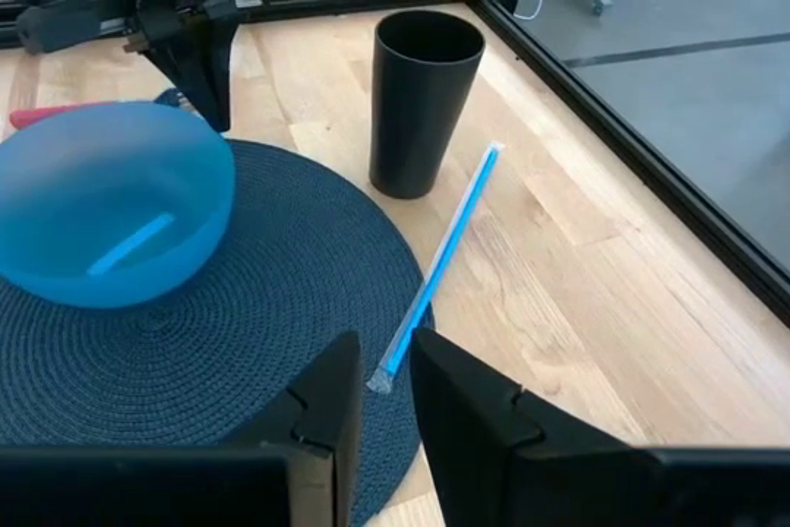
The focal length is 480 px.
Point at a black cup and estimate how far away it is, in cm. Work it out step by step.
Location: (427, 43)
Edges: (371, 89), (457, 118)
Span in pixels = √((457 - 371)² + (118 - 89)²) = 91 px
Actual span ≈ 6.7 cm
Depth = focal length × actual span / span in pixels = 480 × 6.7 / 91 = 35.3 cm
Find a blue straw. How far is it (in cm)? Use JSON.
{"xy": [382, 381], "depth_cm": 29.8}
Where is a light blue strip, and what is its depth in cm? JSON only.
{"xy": [125, 248], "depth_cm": 35.7}
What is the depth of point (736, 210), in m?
1.644
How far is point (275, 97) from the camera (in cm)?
49.1
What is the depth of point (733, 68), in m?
2.223
